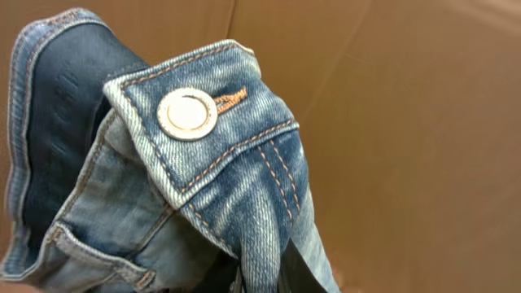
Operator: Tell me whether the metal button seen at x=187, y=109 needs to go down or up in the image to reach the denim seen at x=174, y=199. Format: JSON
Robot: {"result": "down"}
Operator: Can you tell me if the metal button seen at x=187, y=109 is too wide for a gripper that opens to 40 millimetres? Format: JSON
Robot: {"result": false}
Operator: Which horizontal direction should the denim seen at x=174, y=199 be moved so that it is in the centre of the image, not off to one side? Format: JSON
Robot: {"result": "right"}
